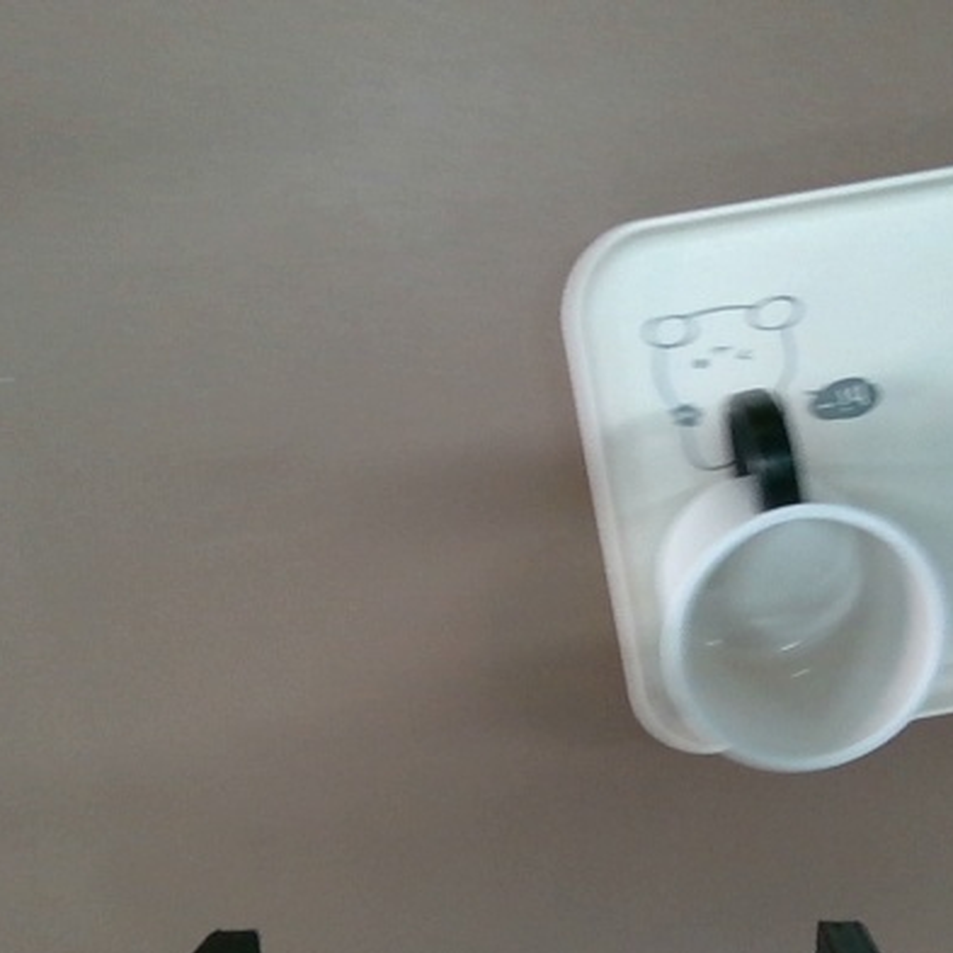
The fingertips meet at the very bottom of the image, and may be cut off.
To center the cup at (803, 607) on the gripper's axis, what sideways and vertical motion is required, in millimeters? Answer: 95 mm to the right, then 35 mm up.
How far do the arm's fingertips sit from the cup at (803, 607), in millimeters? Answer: Approximately 262 mm.
